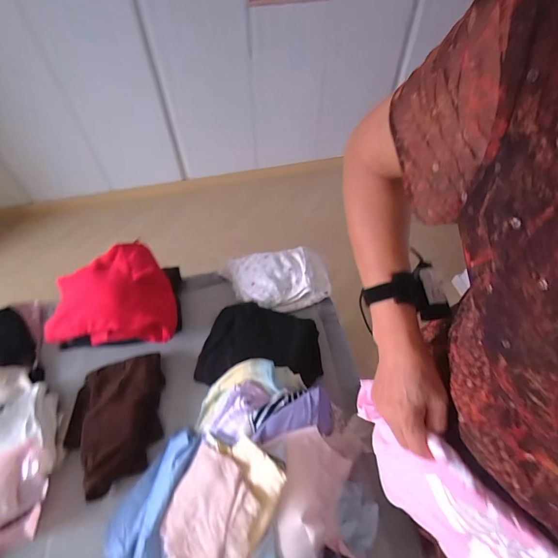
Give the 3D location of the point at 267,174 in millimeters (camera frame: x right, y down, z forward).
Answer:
(-70, -648, 2080)

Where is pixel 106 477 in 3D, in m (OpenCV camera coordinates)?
(-0.348, 0.401, 0.680)

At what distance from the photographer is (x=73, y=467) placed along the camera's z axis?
2.370ft

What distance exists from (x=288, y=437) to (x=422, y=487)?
272mm

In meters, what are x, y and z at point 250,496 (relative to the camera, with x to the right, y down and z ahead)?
(-0.048, 0.366, 0.567)

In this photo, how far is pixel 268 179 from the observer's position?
2.041 m

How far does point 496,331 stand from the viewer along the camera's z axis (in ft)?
0.772

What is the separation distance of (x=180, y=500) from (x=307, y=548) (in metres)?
0.250

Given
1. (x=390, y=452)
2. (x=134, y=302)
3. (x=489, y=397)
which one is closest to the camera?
(x=489, y=397)

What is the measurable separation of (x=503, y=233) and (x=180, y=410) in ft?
2.483

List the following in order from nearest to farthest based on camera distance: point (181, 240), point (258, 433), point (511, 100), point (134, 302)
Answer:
point (511, 100) → point (258, 433) → point (134, 302) → point (181, 240)

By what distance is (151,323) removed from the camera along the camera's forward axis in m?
0.798

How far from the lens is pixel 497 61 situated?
7.26 inches

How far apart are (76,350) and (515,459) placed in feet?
3.197

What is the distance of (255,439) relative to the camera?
63.9cm

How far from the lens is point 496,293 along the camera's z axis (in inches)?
9.05

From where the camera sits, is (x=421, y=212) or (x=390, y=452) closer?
(x=421, y=212)

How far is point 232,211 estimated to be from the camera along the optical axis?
1856mm

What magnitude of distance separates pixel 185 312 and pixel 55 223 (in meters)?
1.300

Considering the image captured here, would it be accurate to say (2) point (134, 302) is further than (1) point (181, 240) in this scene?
No

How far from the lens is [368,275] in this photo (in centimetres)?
39.2

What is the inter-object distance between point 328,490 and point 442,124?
24.90 inches

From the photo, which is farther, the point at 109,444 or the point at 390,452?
the point at 109,444
